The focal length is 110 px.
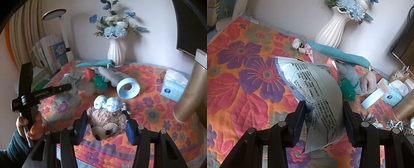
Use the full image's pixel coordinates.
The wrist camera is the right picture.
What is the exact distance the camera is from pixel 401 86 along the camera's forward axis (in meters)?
0.277

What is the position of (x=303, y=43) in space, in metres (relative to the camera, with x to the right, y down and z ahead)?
(-0.026, -0.143, 0.358)

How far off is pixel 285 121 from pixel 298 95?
3.6 centimetres

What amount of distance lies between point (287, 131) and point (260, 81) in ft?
0.431

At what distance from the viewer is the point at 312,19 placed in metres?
0.382

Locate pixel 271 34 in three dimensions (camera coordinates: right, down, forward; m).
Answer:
(-0.128, -0.155, 0.301)

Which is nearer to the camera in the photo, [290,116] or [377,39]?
[290,116]

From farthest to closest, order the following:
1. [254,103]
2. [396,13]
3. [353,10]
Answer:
[396,13] → [353,10] → [254,103]

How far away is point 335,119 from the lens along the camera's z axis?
0.318 ft

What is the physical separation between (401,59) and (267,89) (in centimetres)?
69.7

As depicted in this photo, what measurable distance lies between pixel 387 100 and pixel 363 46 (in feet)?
1.064

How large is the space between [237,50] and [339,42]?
311 mm

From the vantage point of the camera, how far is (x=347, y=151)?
14.6 cm

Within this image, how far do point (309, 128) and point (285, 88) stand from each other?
110mm

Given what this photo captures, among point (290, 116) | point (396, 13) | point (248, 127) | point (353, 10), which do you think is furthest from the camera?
point (396, 13)

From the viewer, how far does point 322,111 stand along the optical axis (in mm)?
97

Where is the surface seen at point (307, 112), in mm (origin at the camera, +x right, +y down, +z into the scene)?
(-4, 28, 105)

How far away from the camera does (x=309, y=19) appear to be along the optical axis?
38.1 centimetres

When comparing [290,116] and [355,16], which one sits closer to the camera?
[290,116]

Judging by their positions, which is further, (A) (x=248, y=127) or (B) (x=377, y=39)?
(B) (x=377, y=39)

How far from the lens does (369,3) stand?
0.325m

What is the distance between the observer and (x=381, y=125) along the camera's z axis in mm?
190

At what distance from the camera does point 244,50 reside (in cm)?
20.6
